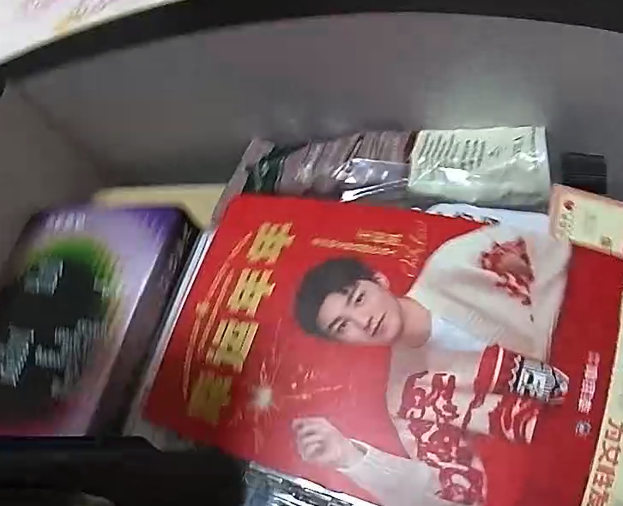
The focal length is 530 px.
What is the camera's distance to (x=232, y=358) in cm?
16.1

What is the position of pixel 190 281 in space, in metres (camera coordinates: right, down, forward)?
(-0.044, 0.010, 0.189)

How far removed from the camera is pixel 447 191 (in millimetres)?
168

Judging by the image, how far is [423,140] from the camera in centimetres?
18.4

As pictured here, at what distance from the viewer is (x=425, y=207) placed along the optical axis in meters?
0.170

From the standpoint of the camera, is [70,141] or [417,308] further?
[70,141]

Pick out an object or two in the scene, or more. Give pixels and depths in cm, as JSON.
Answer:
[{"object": "purple box", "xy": [72, 309], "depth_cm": 19.8}]

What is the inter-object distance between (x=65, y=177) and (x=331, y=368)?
19.6 cm

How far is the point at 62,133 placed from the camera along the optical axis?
25.2 centimetres

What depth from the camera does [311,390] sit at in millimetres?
147

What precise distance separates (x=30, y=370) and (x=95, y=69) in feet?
0.432

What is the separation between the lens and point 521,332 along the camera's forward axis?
136 millimetres

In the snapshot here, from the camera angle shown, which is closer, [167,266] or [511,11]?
[511,11]

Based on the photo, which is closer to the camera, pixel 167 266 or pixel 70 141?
pixel 167 266

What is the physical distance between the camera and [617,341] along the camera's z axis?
4.94 inches

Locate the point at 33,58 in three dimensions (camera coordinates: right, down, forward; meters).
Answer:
(-0.122, -0.098, 0.211)

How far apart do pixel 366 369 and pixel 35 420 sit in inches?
5.00

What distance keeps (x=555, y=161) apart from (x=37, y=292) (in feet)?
0.694
